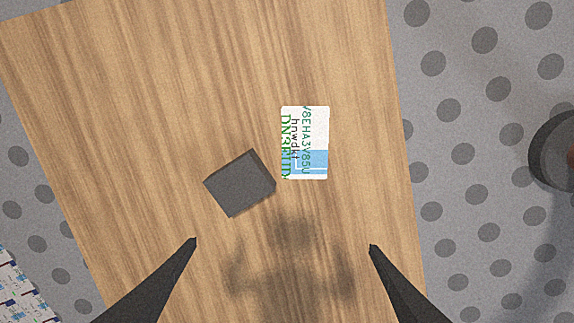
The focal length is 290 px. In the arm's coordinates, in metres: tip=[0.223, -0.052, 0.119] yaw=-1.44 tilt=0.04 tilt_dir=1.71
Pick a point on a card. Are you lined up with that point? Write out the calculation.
Card: pixel (305, 142)
Spot straight below the gripper: (292, 162)
Error right in the picture ≈ 0.014 m
Error up in the picture ≈ 0.025 m
Picture right, in the arm's axes = (cos(yaw), sin(yaw)) = (cos(-1.44), sin(-1.44)) = (0.130, -0.991)
Picture up, in the arm's axes = (-sin(yaw), cos(yaw)) = (0.991, 0.130)
Move = error right × picture right + error up × picture up = 0.014 × (0.130, -0.991) + 0.025 × (0.991, 0.130) = (0.027, -0.011) m
New position = tip + move = (0.223, -0.052) + (0.027, -0.011) = (0.250, -0.063) m
Length of the move = √(0.027² + (-0.011)²) = 0.029 m
Lined up (within 0.02 m)? 0.029 ≥ 0.02, so no
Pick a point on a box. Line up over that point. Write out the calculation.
Box: pixel (240, 183)
Spot straight below the gripper: (292, 162)
Error right in the picture ≈ -0.055 m
Error up in the picture ≈ -0.018 m
Picture right, in the arm's axes = (cos(yaw), sin(yaw)) = (cos(-1.44), sin(-1.44)) = (0.130, -0.991)
Picture up, in the arm's axes = (-sin(yaw), cos(yaw)) = (0.991, 0.130)
Move = error right × picture right + error up × picture up = -0.055 × (0.130, -0.991) + (-0.018) × (0.991, 0.130) = (-0.025, 0.052) m
New position = tip + move = (0.223, -0.052) + (-0.025, 0.052) = (0.198, 0.000) m
Length of the move = √((-0.025)² + 0.052²) = 0.058 m
Lined up to begin with (within 0.02 m)? 0.058 ≥ 0.02, so no
